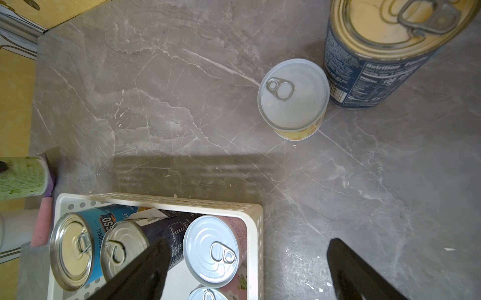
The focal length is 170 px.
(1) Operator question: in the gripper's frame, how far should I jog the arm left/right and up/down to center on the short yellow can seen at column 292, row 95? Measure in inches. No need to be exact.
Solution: Right by 2 inches, up by 2 inches.
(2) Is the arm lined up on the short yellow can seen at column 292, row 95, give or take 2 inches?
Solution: No.
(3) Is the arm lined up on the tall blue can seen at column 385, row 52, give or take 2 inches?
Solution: No.
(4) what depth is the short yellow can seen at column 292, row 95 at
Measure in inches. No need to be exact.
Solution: ~7 inches.
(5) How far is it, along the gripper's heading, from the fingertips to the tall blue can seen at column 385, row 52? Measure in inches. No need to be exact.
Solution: ~3 inches.
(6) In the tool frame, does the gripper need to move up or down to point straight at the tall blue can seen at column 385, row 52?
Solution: Up.
